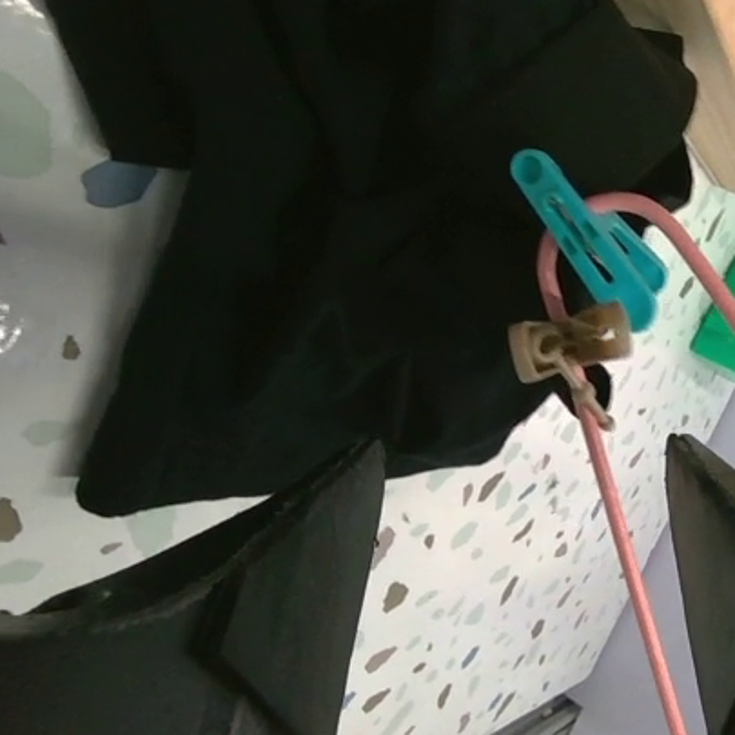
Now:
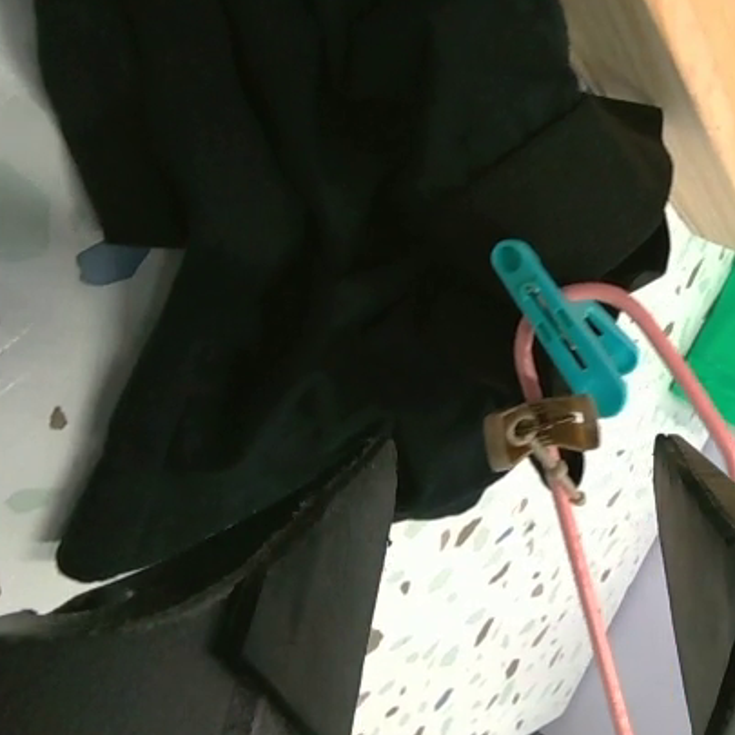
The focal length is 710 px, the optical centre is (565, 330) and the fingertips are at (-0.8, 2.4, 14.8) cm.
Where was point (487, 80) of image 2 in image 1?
out of view
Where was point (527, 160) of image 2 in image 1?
[542, 69]
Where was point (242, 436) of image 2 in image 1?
[258, 369]
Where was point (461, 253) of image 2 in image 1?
[479, 164]
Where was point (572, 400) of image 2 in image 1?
[601, 311]
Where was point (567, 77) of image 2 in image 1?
out of view
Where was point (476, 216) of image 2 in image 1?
[494, 125]
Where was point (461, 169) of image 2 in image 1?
[478, 74]
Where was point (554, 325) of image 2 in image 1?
[578, 238]
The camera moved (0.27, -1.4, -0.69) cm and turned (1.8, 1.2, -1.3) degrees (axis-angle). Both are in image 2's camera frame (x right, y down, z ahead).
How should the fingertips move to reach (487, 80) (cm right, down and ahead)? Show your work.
Same point in image 1: out of view, so can't triangulate
Depth ≈ 16.0 cm
Right of the camera = (x - centre x) · depth / focal length = (487 - 565) · 16.0 / 710 = -1.8 cm
Down from the camera = (y - centre y) · depth / focal length = (80 - 330) · 16.0 / 710 = -5.6 cm
Offset = (right, down, depth) - fingertips = (-1.8, -5.6, 16.0) - (-0.8, 2.4, 14.8) = (-1.0, -8.0, 1.2) cm
Would closing now pinch that exact spot? no
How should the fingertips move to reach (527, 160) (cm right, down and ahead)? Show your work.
Same point in image 1: (542, 69)
Lens distortion: small
Corrected for the turn = (542, 69) rotated by (-1.8, -1.2, 1.3) degrees = (533, 93)
Disparity in y = 93 - 160 = -67 px
Pixels from centre = 93 - 330 = -237 px
Depth = (focal length · move down - pixels from centre · move ahead) / disparity = (710 · (-1.4) - (-237) · (-0.69)) / (-67) = (-994 - 163.53) / (-67) = -1157.53 / (-67) = 17.3 cm
Right of the camera = (x - centre x) · depth / focal length = (527 - 565) · 17.3 / 710 = -0.9 cm
Down from the camera = (y - centre y) · depth / focal length = (160 - 330) · 17.3 / 710 = -4.1 cm
Offset = (right, down, depth) - fingertips = (-0.9, -4.1, 17.3) - (-0.8, 2.4, 14.8) = (-0.1, -6.5, 2.5) cm
Would closing now pinch that exact spot? no
